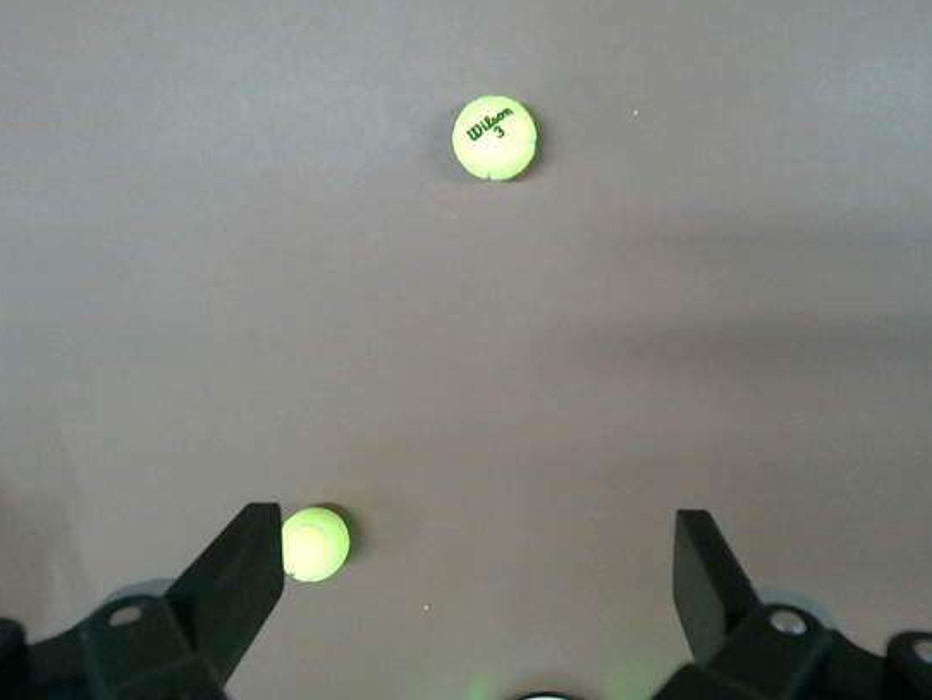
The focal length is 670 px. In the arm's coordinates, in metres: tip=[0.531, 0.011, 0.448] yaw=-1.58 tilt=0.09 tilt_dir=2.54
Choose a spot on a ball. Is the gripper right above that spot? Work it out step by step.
Ball: at (494, 140)
Spot straight below the gripper: (534, 282)
Offset right in the image ≈ -0.028 m
Offset up in the image ≈ 0.125 m
Image right, in the arm's axes = (cos(yaw), sin(yaw)) = (cos(-1.58), sin(-1.58)) = (-0.009, -1.000)
Image up, in the arm's axes = (-sin(yaw), cos(yaw)) = (1.000, -0.009)
Move = offset right × image right + offset up × image up = -0.028 × (-0.009, -1.000) + 0.125 × (1.000, -0.009) = (0.125, 0.027) m
New position = tip + move = (0.531, 0.011) + (0.125, 0.027) = (0.656, 0.038) m
Distance to move = √(0.125² + 0.027²) = 0.128 m
Lined up (within 0.02 m)? 0.128 ≥ 0.02, so no
